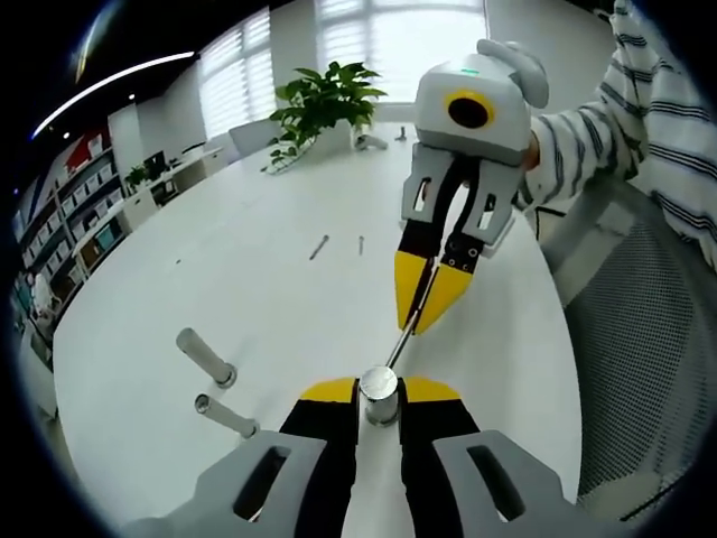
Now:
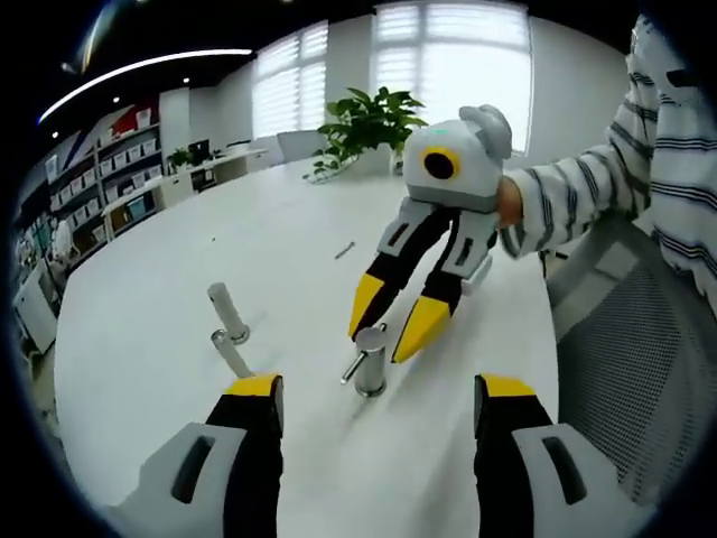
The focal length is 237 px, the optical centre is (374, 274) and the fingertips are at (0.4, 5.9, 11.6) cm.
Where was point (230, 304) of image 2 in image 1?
[205, 349]
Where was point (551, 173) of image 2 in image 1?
[561, 123]
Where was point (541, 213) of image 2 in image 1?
[554, 166]
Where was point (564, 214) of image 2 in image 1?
[573, 169]
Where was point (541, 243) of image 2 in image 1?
[548, 198]
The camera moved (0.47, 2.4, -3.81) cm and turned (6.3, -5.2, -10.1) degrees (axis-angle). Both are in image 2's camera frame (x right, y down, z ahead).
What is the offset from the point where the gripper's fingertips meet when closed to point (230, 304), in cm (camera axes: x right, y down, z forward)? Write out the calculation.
In image 1: (205, 349)
Lens distortion: too large to triangulate
Depth by eye ≈ 18.9 cm
Right of the camera ≈ -13.3 cm
Down from the camera ≈ 2.8 cm
From the fingertips = (right, down, depth) - fingertips = (-13.3, 2.8, 18.9) - (0.4, 5.9, 11.6) = (-13.7, -3.1, 7.3) cm
If I closed now, would that point be between the fingertips? no
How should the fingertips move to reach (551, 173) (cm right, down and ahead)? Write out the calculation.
In image 1: (561, 123)
Lens distortion: too large to triangulate
Depth by eye ≈ 18.9 cm
Right of the camera ≈ 19.5 cm
Down from the camera ≈ -11.1 cm
From the fingertips = (right, down, depth) - fingertips = (19.5, -11.1, 18.9) - (0.4, 5.9, 11.6) = (19.1, -17.0, 7.3) cm
If I closed now, would that point be between the fingertips? no
